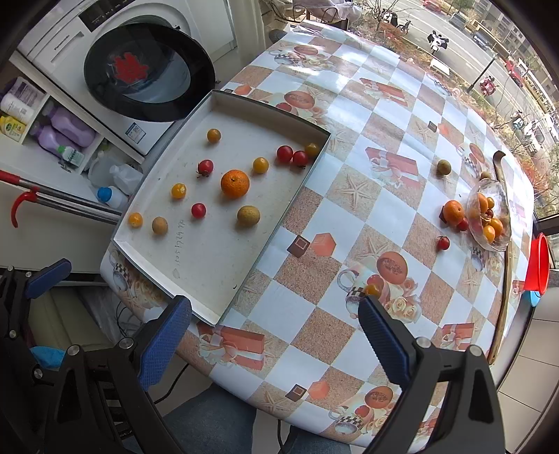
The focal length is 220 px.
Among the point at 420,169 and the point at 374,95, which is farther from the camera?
the point at 374,95

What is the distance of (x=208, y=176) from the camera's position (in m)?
0.282

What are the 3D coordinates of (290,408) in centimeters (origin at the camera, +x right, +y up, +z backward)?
(2.3, -24.8, -24.0)

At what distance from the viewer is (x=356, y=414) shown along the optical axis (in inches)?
9.09

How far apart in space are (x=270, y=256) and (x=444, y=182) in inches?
12.39

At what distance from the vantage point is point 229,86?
0.320 metres

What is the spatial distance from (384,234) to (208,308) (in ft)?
0.853

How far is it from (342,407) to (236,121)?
47.2 centimetres

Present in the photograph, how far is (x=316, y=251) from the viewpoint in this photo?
27.2cm

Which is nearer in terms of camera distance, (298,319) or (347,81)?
(298,319)

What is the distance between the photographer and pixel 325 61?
316 mm

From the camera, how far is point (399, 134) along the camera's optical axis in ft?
0.936

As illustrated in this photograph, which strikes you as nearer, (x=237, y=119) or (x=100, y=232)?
(x=237, y=119)

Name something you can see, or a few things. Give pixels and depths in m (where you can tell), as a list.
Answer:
- red tomato [443,243]: 0.245 m
- glass bowl [489,213]
- yellow tomato [372,289]: 0.260 m
- longan [444,167]: 0.255 m
- wooden strip [508,271]
- red bucket [540,262]

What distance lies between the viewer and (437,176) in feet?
0.892

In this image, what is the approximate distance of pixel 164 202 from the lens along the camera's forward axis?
0.953ft

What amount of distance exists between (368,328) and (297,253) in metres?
0.179

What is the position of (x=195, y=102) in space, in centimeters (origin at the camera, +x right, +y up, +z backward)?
(-26.7, 46.6, -59.0)
